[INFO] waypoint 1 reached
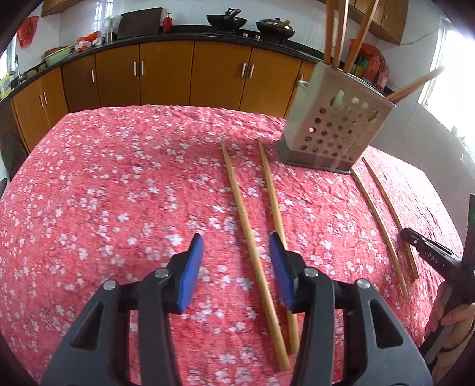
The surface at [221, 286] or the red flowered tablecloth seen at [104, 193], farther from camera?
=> The red flowered tablecloth seen at [104, 193]
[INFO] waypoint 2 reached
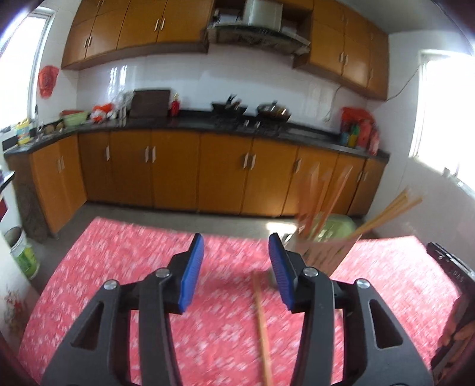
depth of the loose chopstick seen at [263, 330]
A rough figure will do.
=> Approximately 23 centimeters
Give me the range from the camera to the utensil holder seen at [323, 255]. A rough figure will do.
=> Approximately 27 centimeters
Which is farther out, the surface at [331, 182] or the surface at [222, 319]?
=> The surface at [331, 182]
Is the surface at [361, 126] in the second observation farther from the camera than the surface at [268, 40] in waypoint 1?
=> Yes
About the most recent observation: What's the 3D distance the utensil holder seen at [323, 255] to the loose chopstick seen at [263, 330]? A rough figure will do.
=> Approximately 16 centimeters
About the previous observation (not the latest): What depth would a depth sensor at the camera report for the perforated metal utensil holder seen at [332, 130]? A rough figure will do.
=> Approximately 20 centimeters
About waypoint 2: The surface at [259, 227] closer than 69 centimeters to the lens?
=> No
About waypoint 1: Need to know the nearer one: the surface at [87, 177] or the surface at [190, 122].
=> The surface at [87, 177]
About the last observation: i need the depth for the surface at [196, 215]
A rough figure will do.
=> Approximately 158 centimeters
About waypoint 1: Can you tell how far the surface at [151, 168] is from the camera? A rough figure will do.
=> Approximately 19 centimeters
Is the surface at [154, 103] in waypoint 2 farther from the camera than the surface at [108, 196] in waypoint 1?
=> Yes
